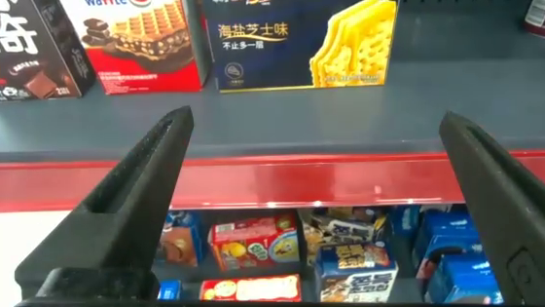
Hey, which is nearer the camera, the red shelf-edge rail located at [281, 181] or the orange box located at [253, 242]? Answer: red shelf-edge rail
What's the depth to the dark blue biscuit box located at [356, 267]? Answer in cm. Answer: 39.8
What is the real-world size of the orange box located at [253, 242] at its longest? Answer in cm. Answer: 14.0
